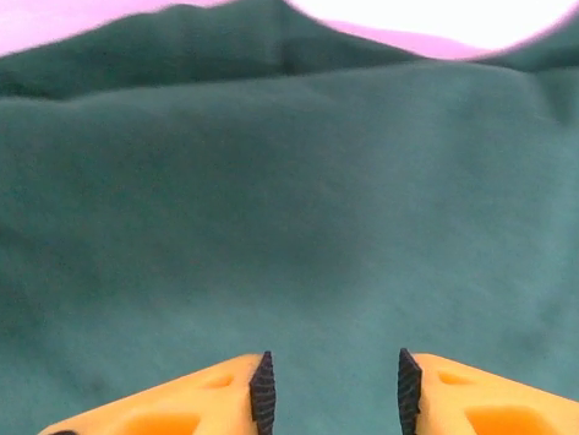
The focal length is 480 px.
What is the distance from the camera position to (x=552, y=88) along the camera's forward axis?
15.5 cm

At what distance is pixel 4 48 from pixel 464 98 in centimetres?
13.1

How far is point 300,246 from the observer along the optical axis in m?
0.146

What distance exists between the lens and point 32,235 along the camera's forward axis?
134mm

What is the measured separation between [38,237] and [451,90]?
0.125m

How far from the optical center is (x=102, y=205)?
0.444ft

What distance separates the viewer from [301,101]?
0.454 feet

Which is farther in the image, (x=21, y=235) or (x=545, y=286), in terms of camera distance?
(x=545, y=286)

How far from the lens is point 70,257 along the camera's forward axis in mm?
136

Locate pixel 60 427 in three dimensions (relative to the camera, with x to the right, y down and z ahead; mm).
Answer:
(-31, 29, 69)

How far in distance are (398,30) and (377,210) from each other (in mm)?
59

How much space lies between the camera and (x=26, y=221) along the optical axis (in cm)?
13.3

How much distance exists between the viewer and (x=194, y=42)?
137 millimetres

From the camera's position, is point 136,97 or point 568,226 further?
point 568,226

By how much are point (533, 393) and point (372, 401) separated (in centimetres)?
9.6

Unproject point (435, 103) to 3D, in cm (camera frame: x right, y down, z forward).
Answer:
(4.4, -3.5, 14.2)

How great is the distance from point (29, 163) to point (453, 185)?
12.2cm

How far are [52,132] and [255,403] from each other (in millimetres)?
92

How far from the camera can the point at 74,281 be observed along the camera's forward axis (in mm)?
137

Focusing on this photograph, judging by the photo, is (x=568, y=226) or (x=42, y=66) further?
(x=568, y=226)

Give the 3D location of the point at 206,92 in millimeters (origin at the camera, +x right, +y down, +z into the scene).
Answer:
(-23, -35, 135)
